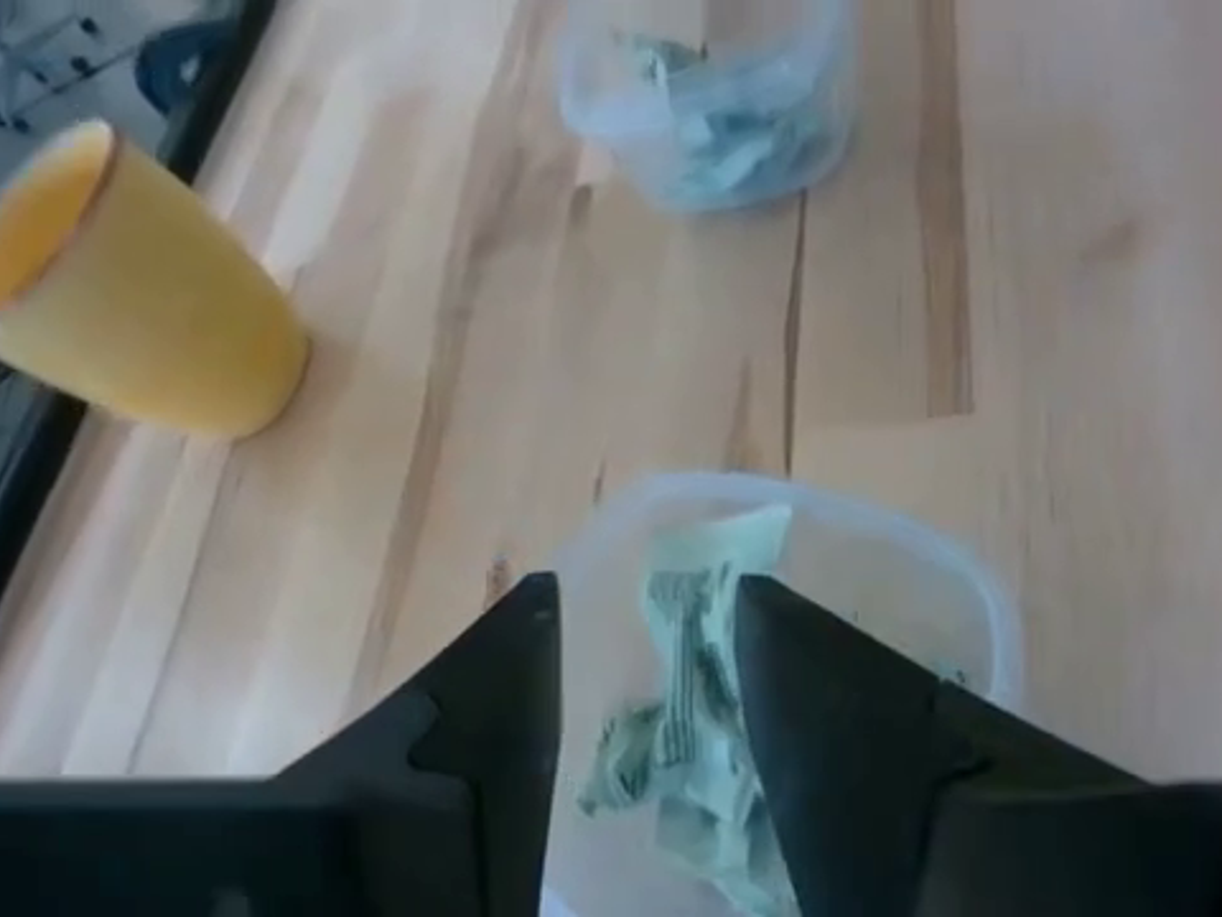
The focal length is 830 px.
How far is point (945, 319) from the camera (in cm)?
20.9
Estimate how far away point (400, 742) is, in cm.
6.3
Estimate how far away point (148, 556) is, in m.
0.332
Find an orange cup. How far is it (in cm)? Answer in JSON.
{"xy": [105, 289], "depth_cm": 25.9}
